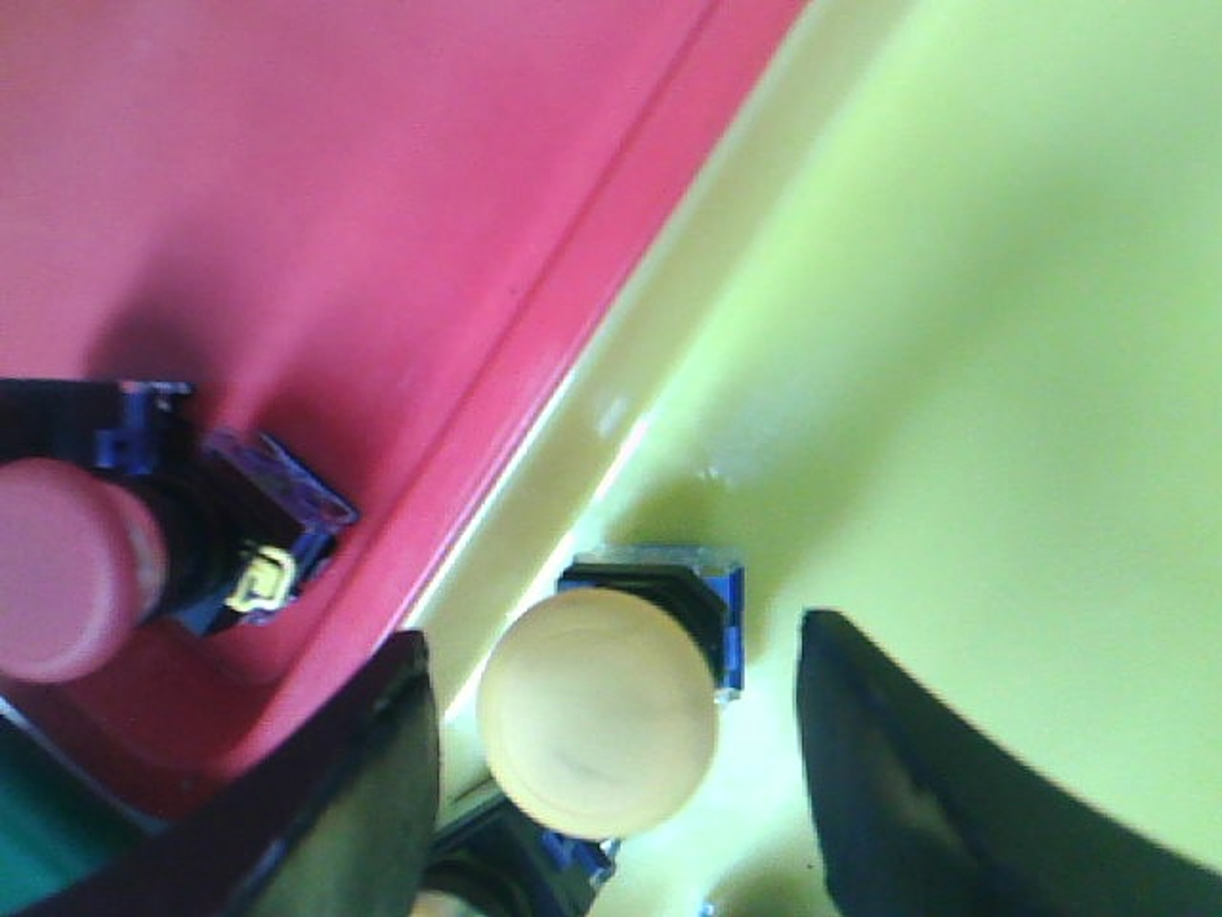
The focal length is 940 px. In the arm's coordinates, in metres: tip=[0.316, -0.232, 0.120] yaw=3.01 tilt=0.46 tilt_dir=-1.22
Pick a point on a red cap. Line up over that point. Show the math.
Red cap: at (83, 549)
Where the gripper would land: (667, 656)
Error right in the image ~ -0.096 m
Error up in the image ~ 0.018 m
Image right, in the arm's axes = (cos(yaw), sin(yaw)) = (cos(3.01), sin(3.01)) = (-0.991, 0.131)
Image up, in the arm's axes = (-sin(yaw), cos(yaw)) = (-0.131, -0.991)
Move = error right * image right + error up * image up = -0.096 * (-0.991, 0.131) + 0.018 * (-0.131, -0.991) = (0.093, -0.030) m
New position = tip + move = (0.316, -0.232) + (0.093, -0.030) = (0.409, -0.262) m
Length of the move = sqrt(0.093**2 + (-0.030)**2) = 0.098 m
Already lined up (within 0.02 m)? 0.098 >= 0.02, so no
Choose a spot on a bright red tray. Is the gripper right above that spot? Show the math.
Bright red tray: at (358, 218)
Where the gripper would land: (667, 656)
Error right in the image ~ -0.084 m
Error up in the image ~ 0.091 m
Image right, in the arm's axes = (cos(yaw), sin(yaw)) = (cos(3.01), sin(3.01)) = (-0.991, 0.131)
Image up, in the arm's axes = (-sin(yaw), cos(yaw)) = (-0.131, -0.991)
Move = error right * image right + error up * image up = -0.084 * (-0.991, 0.131) + 0.091 * (-0.131, -0.991) = (0.071, -0.101) m
New position = tip + move = (0.316, -0.232) + (0.071, -0.101) = (0.387, -0.333) m
Length of the move = sqrt(0.071**2 + (-0.101)**2) = 0.123 m
Lined up (within 0.02 m)? 0.123 >= 0.02, so no
